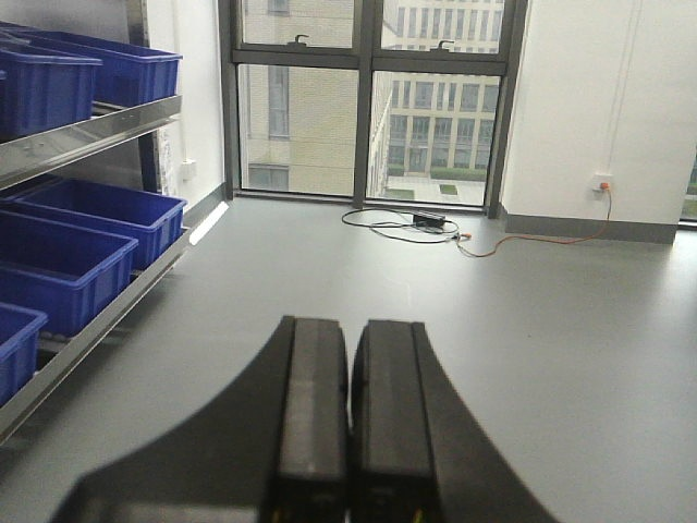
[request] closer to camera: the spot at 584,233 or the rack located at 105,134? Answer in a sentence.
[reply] The rack located at 105,134 is closer to the camera.
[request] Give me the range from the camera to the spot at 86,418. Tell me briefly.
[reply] Somewhere near 1.4 meters.
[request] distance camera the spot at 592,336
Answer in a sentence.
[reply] It's roughly 1.9 meters from the lens.
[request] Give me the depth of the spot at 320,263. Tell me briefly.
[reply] 2.5 meters from the camera.
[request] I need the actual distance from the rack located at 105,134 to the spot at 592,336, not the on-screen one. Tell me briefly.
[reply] approx 1.8 meters
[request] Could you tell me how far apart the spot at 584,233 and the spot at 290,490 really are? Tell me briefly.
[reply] About 3.2 meters, straight-line.
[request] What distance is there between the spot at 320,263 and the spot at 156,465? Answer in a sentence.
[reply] The distance is about 2.4 meters.
